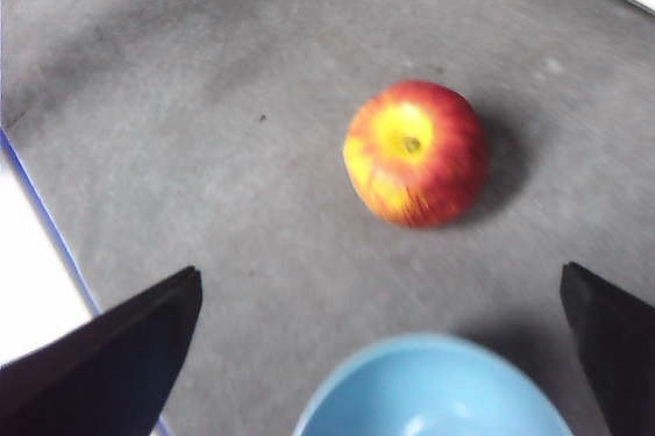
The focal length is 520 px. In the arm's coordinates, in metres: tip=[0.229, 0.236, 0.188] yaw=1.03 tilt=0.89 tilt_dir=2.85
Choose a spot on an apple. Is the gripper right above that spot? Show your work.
Apple: pixel (417, 152)
Where the gripper would land: (457, 346)
Gap right in the image: about -0.012 m
Gap up in the image: about 0.086 m
Image right, in the arm's axes = (cos(yaw), sin(yaw)) = (cos(1.03), sin(1.03)) = (0.515, 0.857)
Image up, in the arm's axes = (-sin(yaw), cos(yaw)) = (-0.857, 0.515)
Move = gap right * image right + gap up * image up = -0.012 * (0.515, 0.857) + 0.086 * (-0.857, 0.515) = (-0.080, 0.034) m
Target = tip + move = (0.229, 0.236) + (-0.080, 0.034) = (0.149, 0.270) m
Length of the move = sqrt((-0.080)^2 + 0.034^2) = 0.087 m
Lined up (within 0.02 m)? 0.087 >= 0.02, so no
